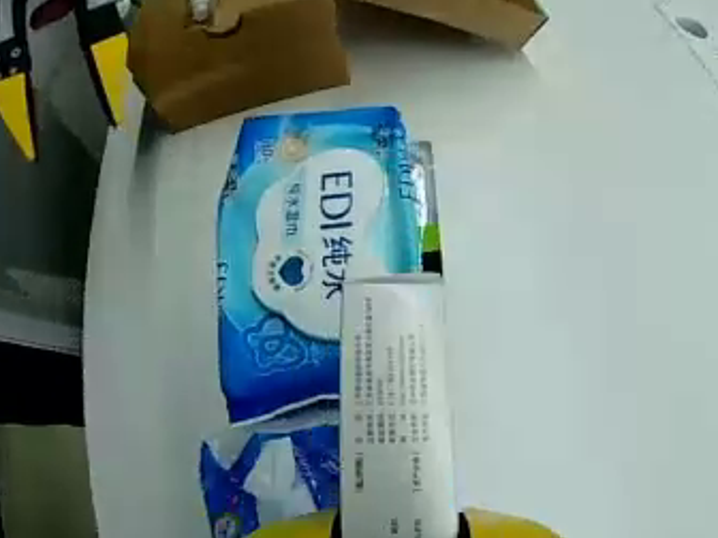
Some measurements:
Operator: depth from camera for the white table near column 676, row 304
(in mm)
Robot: 232
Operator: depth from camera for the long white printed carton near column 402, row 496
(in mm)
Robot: 93
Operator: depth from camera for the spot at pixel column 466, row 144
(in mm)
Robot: 298
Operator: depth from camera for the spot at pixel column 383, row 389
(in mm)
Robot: 107
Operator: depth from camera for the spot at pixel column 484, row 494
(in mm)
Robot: 209
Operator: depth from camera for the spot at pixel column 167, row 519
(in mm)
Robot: 226
